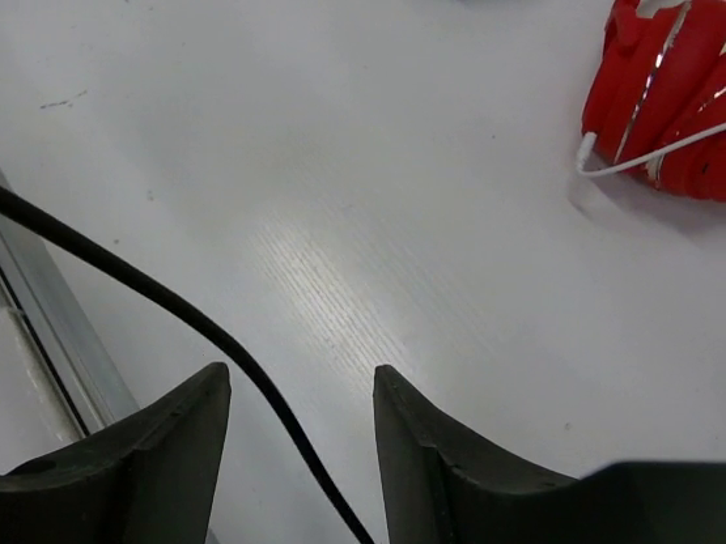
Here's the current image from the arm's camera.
Q: How much left-right adjustment before the fingers are lined up with the headphones at (654,111) (centimetres)? Roughly is fine. Answer in a sentence.
A: The side-to-side move that centers the gripper on the headphones at (654,111) is 17 centimeters right.
Q: Forward distance along the approach axis, fingertips to the headphones at (654,111) (centimetres)? Roughly is fine. Answer in a sentence.
A: Counting only the direction the gripper points, the headphones at (654,111) are ahead of the jaw tips by 16 centimeters.
